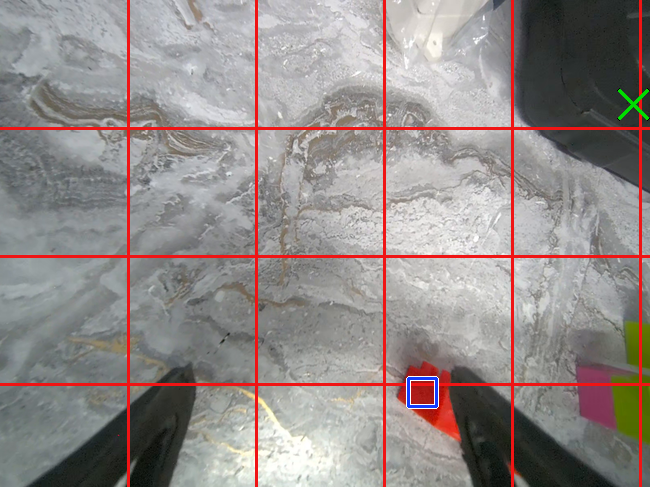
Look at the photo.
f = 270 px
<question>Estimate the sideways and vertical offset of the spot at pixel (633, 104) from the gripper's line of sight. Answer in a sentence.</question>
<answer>To aim the arm at the spot at pixel (633, 104), jog it 0.191 m to the right and 0.077 m up.</answer>
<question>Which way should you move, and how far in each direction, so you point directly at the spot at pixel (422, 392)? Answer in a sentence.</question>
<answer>Along its own axes, the gripper should go toward the spot at pixel (422, 392) by 0.053 m to the right and 0.046 m down.</answer>
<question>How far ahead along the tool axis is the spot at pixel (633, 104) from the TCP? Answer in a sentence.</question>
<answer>Moving straight along its axis, the tool tip reaches the level of the spot at pixel (633, 104) after 0.118 m.</answer>
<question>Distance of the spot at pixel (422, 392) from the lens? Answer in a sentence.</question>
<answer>Measured from the camera, the spot at pixel (422, 392) is 0.142 m away.</answer>
